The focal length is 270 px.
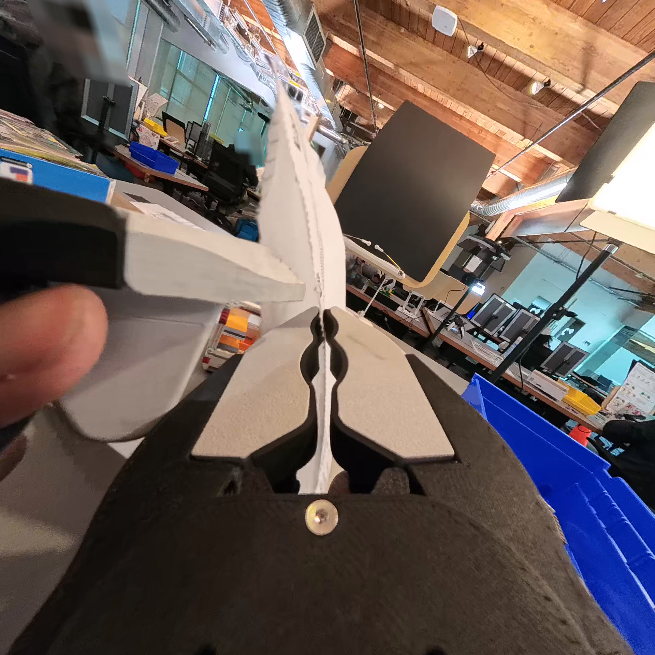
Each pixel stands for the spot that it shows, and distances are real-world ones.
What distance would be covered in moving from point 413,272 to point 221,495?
0.681 m

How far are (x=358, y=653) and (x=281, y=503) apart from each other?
0.074 ft

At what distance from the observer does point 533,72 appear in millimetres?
3149

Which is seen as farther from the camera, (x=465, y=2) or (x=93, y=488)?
(x=465, y=2)

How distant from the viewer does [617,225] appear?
0.605m

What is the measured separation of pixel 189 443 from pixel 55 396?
0.091 feet

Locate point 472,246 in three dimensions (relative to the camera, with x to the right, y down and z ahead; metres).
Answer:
(0.892, -0.500, 1.689)

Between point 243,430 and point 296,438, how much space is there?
0.014m

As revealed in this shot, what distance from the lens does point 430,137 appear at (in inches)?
27.80

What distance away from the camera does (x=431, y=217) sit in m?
0.667

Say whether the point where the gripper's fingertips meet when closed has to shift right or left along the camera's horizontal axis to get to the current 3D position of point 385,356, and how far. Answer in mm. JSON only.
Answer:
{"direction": "right", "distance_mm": 21}

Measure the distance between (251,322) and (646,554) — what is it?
48.6cm

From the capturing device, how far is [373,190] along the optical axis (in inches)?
26.59

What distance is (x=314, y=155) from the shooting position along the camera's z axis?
11.9 cm

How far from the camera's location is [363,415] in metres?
0.074

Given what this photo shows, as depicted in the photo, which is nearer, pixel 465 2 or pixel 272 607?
pixel 272 607

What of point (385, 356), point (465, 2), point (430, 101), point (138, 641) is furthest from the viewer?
point (430, 101)

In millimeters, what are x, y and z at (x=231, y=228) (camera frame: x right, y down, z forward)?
(-1499, -1552, 4304)

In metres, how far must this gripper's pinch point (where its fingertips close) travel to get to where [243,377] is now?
0.068

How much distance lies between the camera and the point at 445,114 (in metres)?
4.754

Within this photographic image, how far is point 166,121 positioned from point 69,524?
5.843 m

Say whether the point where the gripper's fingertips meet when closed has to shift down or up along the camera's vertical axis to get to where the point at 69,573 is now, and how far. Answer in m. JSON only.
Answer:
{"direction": "down", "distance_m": 0.050}

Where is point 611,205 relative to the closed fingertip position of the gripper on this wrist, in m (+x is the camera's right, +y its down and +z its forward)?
(0.632, -0.262, 0.465)

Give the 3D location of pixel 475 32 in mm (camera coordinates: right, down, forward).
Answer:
(1418, -2825, 2629)

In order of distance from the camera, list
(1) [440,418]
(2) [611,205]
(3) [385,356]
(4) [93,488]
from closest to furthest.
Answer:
1. (1) [440,418]
2. (3) [385,356]
3. (4) [93,488]
4. (2) [611,205]

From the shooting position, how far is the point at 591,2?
2.257m

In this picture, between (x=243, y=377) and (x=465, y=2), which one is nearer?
(x=243, y=377)
